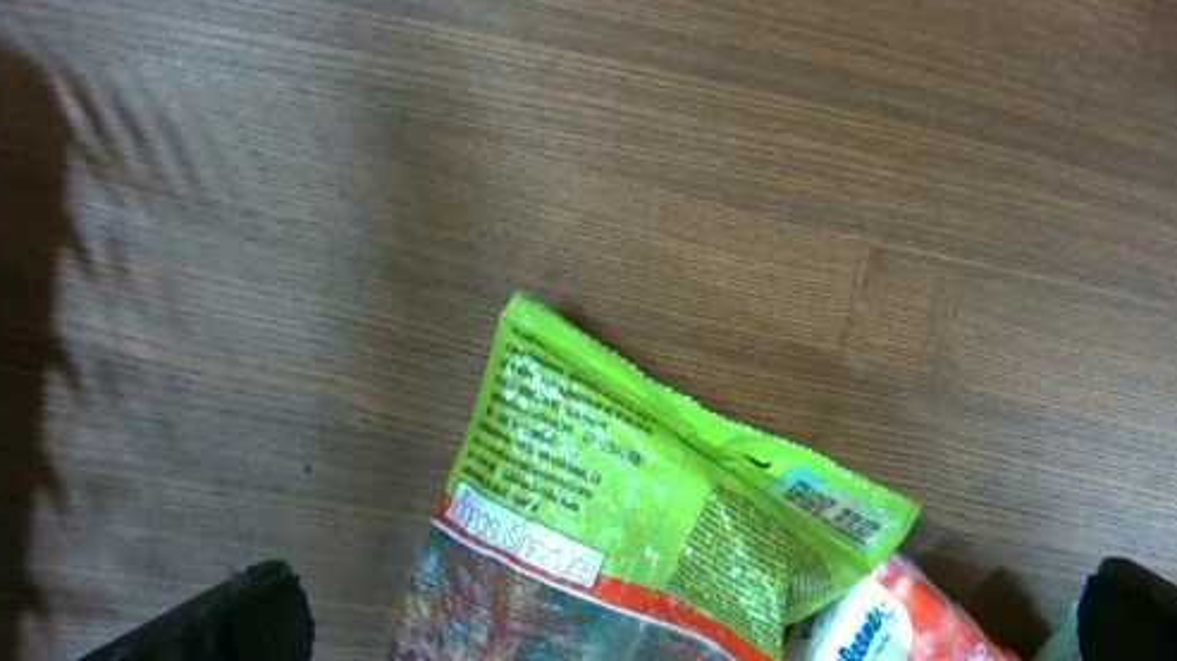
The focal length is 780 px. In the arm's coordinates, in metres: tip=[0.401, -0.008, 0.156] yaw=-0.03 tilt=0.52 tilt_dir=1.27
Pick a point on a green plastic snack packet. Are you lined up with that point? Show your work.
Green plastic snack packet: pixel (652, 530)
Spot straight below the gripper: (627, 465)
Gap right in the image ≈ 0.008 m
Gap up in the image ≈ -0.019 m
Image right, in the arm's axes = (cos(yaw), sin(yaw)) = (cos(-0.03), sin(-0.03)) = (1.000, -0.030)
Image up, in the arm's axes = (-sin(yaw), cos(yaw)) = (0.030, 1.000)
Move = gap right × image right + gap up × image up = 0.008 × (1.000, -0.030) + (-0.019) × (0.030, 1.000) = (0.007, -0.019) m
Goal = tip + move = (0.401, -0.008) + (0.007, -0.019) = (0.408, -0.027) m
Length of the move = √(0.007² + (-0.019)²) = 0.02025 m
Lined up (within 0.02 m)? 0.02025 ≥ 0.02, so no
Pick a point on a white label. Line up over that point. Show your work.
White label: pixel (514, 533)
Spot straight below the gripper: (627, 465)
Gap right in the image ≈ -0.031 m
Gap up in the image ≈ -0.021 m
Image right, in the arm's axes = (cos(yaw), sin(yaw)) = (cos(-0.03), sin(-0.03)) = (1.000, -0.030)
Image up, in the arm's axes = (-sin(yaw), cos(yaw)) = (0.030, 1.000)
Move = gap right × image right + gap up × image up = -0.031 × (1.000, -0.030) + (-0.021) × (0.030, 1.000) = (-0.032, -0.020) m
Goal = tip + move = (0.401, -0.008) + (-0.032, -0.020) = (0.369, -0.028) m
Length of the move = √((-0.032)² + (-0.020)²) = 0.038 m
Lined up already (within 0.02 m)? 0.038 ≥ 0.02, so no
